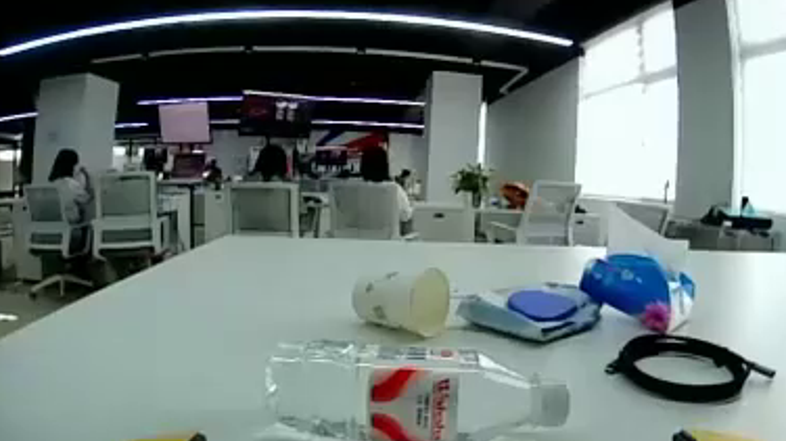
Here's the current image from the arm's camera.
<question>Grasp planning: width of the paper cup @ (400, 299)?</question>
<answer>approx. 0.055 m</answer>
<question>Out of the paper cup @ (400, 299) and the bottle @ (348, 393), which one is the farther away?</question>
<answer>the paper cup</answer>
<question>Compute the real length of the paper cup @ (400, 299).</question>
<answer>approx. 0.100 m</answer>
